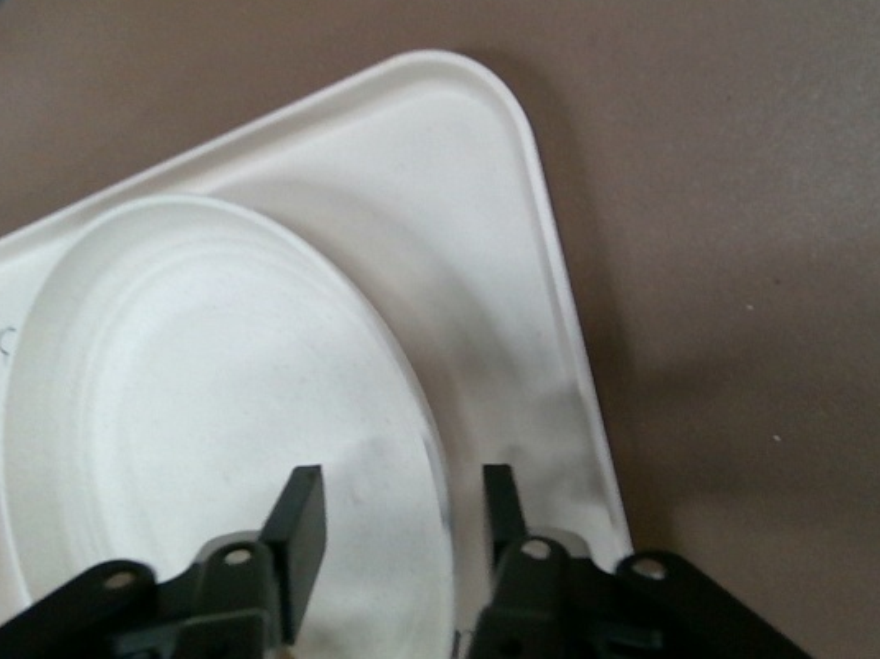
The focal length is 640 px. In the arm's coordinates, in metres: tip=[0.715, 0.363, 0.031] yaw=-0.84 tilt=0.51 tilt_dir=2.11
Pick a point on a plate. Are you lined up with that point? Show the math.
Plate: at (191, 362)
Going straight down, the gripper lands at: (429, 480)
Offset right in the image ≈ -0.091 m
Offset up in the image ≈ 0.028 m
Image right, in the arm's axes = (cos(yaw), sin(yaw)) = (cos(-0.84), sin(-0.84)) = (0.667, -0.745)
Image up, in the arm's axes = (-sin(yaw), cos(yaw)) = (0.745, 0.667)
Move = offset right × image right + offset up × image up = -0.091 × (0.667, -0.745) + 0.028 × (0.745, 0.667) = (-0.040, 0.086) m
Goal = tip + move = (0.715, 0.363) + (-0.040, 0.086) = (0.675, 0.449) m
Distance to move = √((-0.040)² + 0.086²) = 0.095 m
Lined up (within 0.02 m)? 0.095 ≥ 0.02, so no
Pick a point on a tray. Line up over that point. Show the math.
Tray: at (472, 198)
Going straight down, the gripper lands at: (429, 480)
Offset right in the image ≈ 0.011 m
Offset up in the image ≈ 0.079 m
Image right, in the arm's axes = (cos(yaw), sin(yaw)) = (cos(-0.84), sin(-0.84)) = (0.667, -0.745)
Image up, in the arm's axes = (-sin(yaw), cos(yaw)) = (0.745, 0.667)
Move = offset right × image right + offset up × image up = 0.011 × (0.667, -0.745) + 0.079 × (0.745, 0.667) = (0.066, 0.044) m
Goal = tip + move = (0.715, 0.363) + (0.066, 0.044) = (0.781, 0.407) m
Distance to move = √(0.066² + 0.044²) = 0.079 m
Lined up before moving (within 0.02 m)? 0.079 ≥ 0.02, so no
